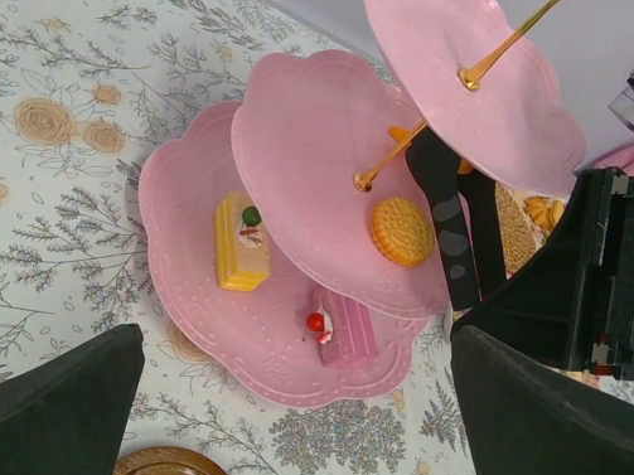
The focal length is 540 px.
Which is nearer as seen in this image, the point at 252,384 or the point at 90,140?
the point at 252,384

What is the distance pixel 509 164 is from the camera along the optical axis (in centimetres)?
27.7

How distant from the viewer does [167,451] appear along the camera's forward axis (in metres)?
0.319

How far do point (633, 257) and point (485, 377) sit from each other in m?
0.167

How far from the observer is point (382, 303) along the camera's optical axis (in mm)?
326

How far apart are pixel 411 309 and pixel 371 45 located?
41.1cm

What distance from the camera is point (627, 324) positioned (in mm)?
245

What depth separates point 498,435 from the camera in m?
0.113

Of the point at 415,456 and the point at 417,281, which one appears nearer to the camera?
the point at 417,281

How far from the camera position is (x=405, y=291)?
34.2cm

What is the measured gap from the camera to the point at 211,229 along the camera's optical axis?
40.8cm

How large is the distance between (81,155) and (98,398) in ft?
1.007

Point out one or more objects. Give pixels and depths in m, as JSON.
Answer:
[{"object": "round orange biscuit", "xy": [400, 231], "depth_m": 0.353}]

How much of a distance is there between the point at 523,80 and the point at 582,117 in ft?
1.555

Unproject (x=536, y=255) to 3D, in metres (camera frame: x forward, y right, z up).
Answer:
(0.289, 0.116, -0.010)

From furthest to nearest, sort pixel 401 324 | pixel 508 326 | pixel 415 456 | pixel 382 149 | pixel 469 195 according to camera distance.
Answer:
pixel 401 324 → pixel 415 456 → pixel 382 149 → pixel 469 195 → pixel 508 326

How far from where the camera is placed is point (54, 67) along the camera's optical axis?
0.401 m

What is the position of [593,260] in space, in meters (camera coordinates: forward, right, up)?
(0.260, 0.132, -0.011)
